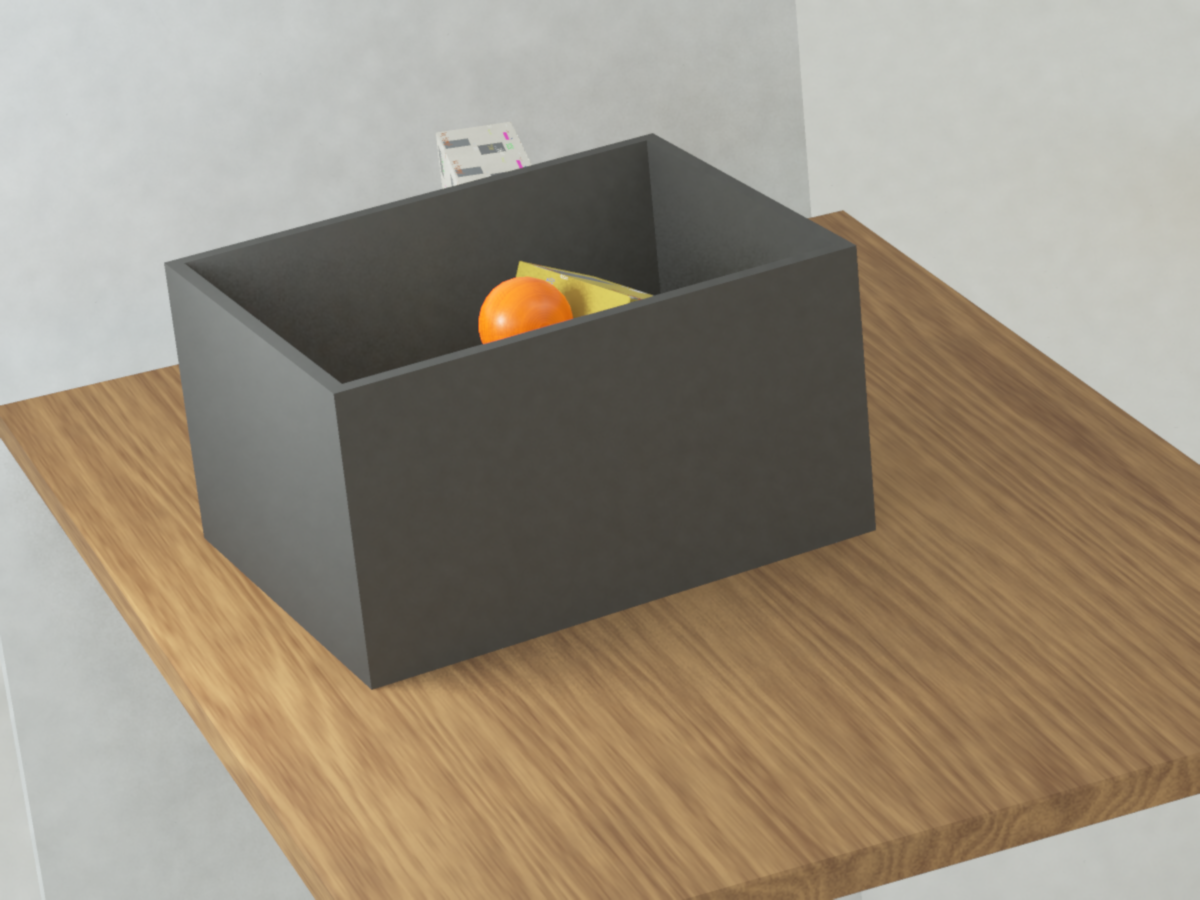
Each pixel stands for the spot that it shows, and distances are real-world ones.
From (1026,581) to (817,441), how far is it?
178 mm

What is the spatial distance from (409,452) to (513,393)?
8.3 cm

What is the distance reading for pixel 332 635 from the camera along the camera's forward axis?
2753mm

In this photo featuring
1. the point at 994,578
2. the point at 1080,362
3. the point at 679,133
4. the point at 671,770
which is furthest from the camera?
the point at 1080,362

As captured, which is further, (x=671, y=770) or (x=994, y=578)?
(x=994, y=578)

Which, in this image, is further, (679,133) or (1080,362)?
(1080,362)

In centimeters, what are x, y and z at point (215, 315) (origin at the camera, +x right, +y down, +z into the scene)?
(-26.9, -9.4, 279.5)

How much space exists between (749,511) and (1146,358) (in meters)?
2.739

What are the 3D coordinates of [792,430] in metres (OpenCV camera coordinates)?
(0.135, -0.014, 2.803)

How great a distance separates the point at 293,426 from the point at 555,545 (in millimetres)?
198

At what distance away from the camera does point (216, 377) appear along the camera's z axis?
2.830m

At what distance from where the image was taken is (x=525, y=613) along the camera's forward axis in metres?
2.748

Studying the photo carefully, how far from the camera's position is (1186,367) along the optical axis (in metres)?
5.425

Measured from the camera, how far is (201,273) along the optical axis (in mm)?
2872

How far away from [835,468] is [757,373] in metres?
0.105

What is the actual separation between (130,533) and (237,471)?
6.61 inches

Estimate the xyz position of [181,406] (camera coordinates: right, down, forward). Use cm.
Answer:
(-33.4, -3.5, 318.9)

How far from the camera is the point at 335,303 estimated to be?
293.2 cm

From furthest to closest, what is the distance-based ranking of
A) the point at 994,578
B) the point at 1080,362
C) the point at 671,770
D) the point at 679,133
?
the point at 1080,362 > the point at 679,133 > the point at 994,578 > the point at 671,770

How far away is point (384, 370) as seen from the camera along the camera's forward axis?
2.970 metres

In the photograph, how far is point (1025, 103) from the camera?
644.1 centimetres

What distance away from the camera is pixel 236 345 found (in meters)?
2.772
